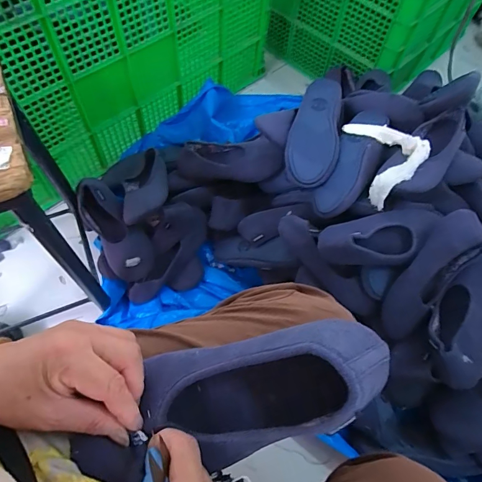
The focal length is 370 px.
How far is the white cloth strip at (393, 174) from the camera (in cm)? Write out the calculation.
Edge pixels: (346, 124), (380, 210)
Actual span across the view ≈ 17.9 cm
Span in pixels = √((380 − 346)² + (210 − 124)²) = 92 px
Distance from the camera = focal length × actual span ÷ span in pixels = 370 × 17.9 ÷ 92 = 72.0 cm
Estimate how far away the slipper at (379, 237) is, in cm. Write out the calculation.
Edge pixels: (318, 237), (427, 237)
Actual span across the view ≈ 19.9 cm
Span in pixels = 427 − 318 = 109 px
Distance from the camera = focal length × actual span ÷ span in pixels = 370 × 19.9 ÷ 109 = 67.6 cm
